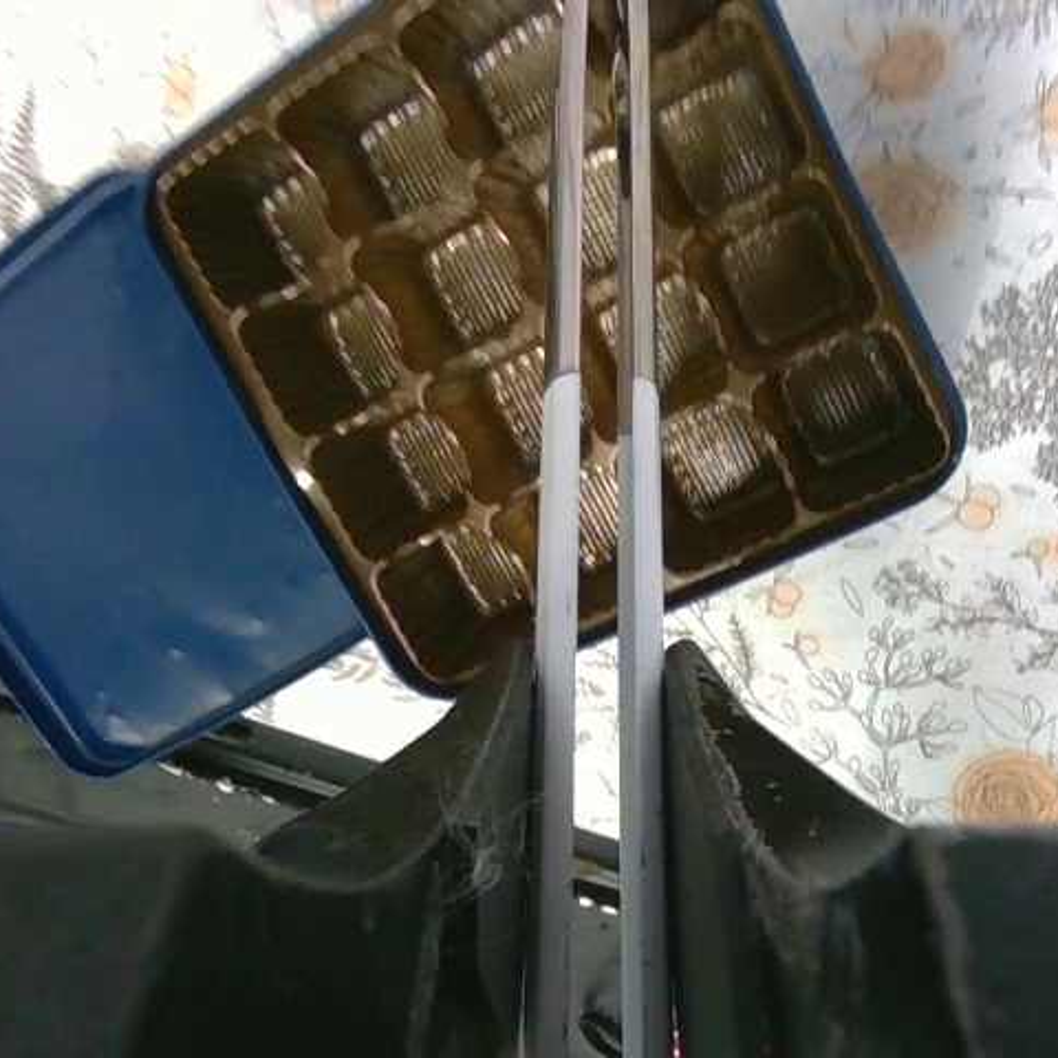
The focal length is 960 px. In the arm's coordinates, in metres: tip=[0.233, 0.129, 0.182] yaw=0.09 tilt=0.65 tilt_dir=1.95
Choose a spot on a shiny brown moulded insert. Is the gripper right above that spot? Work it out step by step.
Shiny brown moulded insert: pixel (353, 203)
Going straight down, the gripper lands at: (705, 481)
Gap right in the image: about -0.112 m
Gap up in the image: about 0.081 m
Image right, in the arm's axes = (cos(yaw), sin(yaw)) = (cos(0.09), sin(0.09)) = (0.996, 0.090)
Image up, in the arm's axes = (-sin(yaw), cos(yaw)) = (-0.090, 0.996)
Move = gap right * image right + gap up * image up = -0.112 * (0.996, 0.090) + 0.081 * (-0.090, 0.996) = (-0.119, 0.071) m
Target = tip + move = (0.233, 0.129) + (-0.119, 0.071) = (0.114, 0.200) m
Length of the move = sqrt((-0.119)^2 + 0.071^2) = 0.139 m
Lined up (within 0.02 m)? 0.139 >= 0.02, so no
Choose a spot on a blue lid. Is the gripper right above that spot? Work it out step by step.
Blue lid: pixel (62, 461)
Going straight down, the gripper lands at: (705, 481)
Gap right in the image: about -0.255 m
Gap up in the image: about -0.008 m, ignoring height (the point only appears above the landing spot because of the viewpoint)
Image right, in the arm's axes = (cos(yaw), sin(yaw)) = (cos(0.09), sin(0.09)) = (0.996, 0.090)
Image up, in the arm's axes = (-sin(yaw), cos(yaw)) = (-0.090, 0.996)
Move = gap right * image right + gap up * image up = -0.255 * (0.996, 0.090) + (-0.008) * (-0.090, 0.996) = (-0.253, -0.031) m
Target = tip + move = (0.233, 0.129) + (-0.253, -0.031) = (-0.020, 0.098) m
Length of the move = sqrt((-0.253)^2 + (-0.031)^2) = 0.255 m
Lined up (within 0.02 m)? 0.255 >= 0.02, so no
